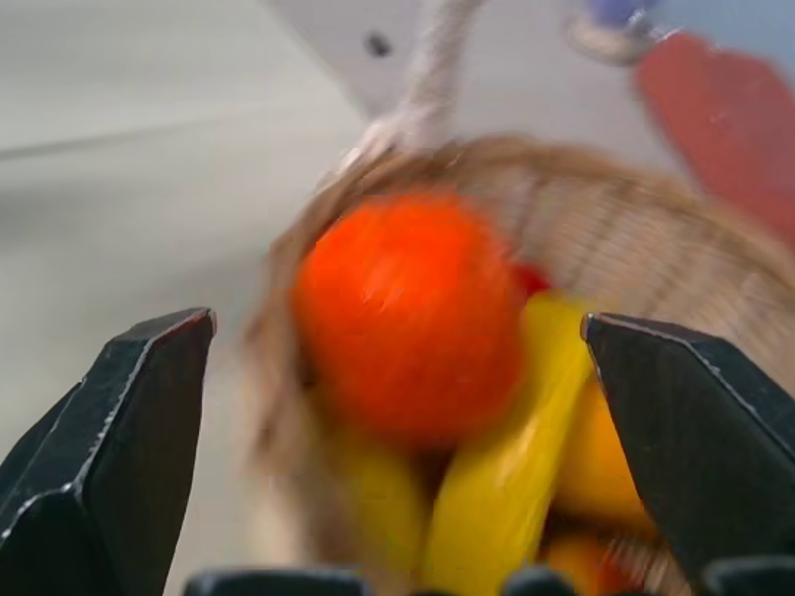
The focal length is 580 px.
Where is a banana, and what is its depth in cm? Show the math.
Pixel: (495, 498)
Edge pixels: (472, 440), (558, 466)
Apparent size = √((558 - 472)² + (466 - 440)²) = 90 px
Real size ≈ 2.6 cm
Distance = focal length × real size / apparent size = 580 × 2.6 / 90 = 16.8 cm
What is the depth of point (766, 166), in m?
0.399
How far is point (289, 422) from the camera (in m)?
0.146
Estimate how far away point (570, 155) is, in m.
0.236
